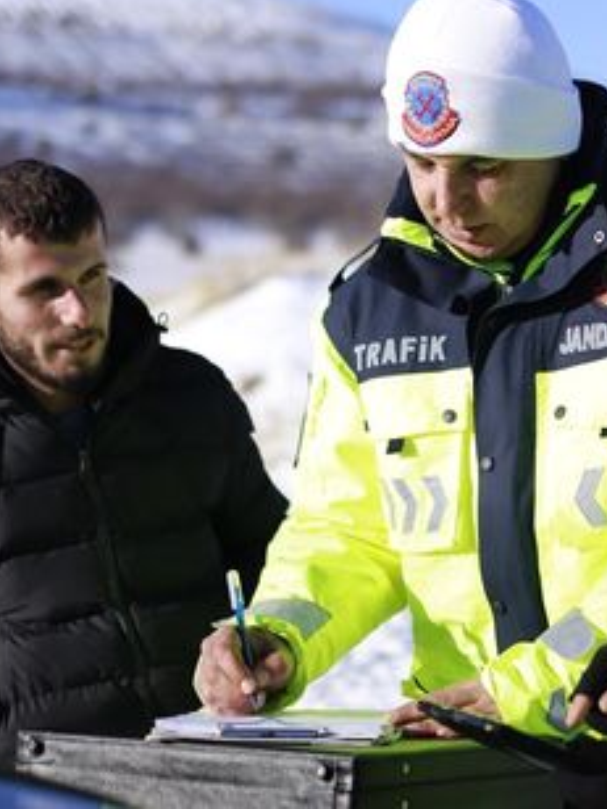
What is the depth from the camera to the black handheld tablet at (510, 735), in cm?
348.8
